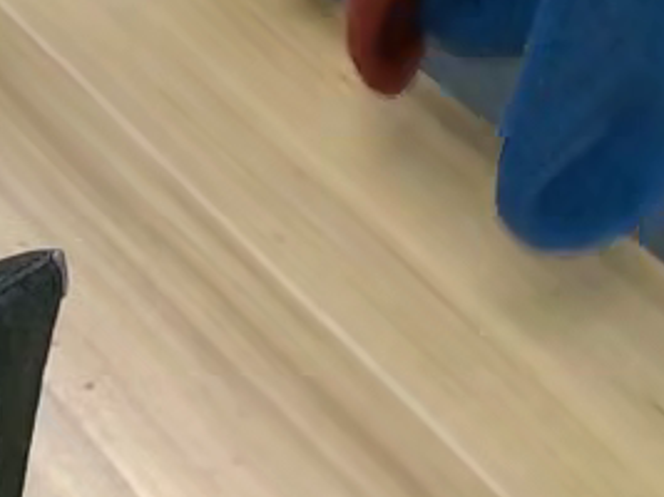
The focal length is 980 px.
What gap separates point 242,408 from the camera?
29.9 centimetres

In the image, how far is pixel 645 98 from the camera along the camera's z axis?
0.245 m

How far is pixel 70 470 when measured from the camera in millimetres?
291

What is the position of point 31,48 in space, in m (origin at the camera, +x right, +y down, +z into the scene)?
(-0.116, -0.077, 0.367)

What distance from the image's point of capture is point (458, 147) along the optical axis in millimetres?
341

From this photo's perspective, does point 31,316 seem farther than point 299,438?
No

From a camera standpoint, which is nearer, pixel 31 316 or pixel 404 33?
pixel 31 316

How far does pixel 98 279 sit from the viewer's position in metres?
0.321

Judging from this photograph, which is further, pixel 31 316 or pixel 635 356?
pixel 635 356

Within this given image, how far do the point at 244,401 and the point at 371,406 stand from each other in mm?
39

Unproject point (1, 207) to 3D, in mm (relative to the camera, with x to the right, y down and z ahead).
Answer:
(-115, -14, 334)

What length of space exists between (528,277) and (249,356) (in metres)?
0.094

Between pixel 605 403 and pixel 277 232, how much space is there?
0.118 meters

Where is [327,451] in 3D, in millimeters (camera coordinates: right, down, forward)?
(-2, 60, 293)

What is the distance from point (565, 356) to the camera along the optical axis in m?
0.305

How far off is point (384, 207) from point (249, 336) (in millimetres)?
64

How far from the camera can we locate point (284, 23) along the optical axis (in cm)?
37.1

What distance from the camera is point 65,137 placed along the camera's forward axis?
0.347 m

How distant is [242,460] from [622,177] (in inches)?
5.40

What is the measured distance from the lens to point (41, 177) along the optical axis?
34.0cm

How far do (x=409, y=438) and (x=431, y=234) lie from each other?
0.069 m
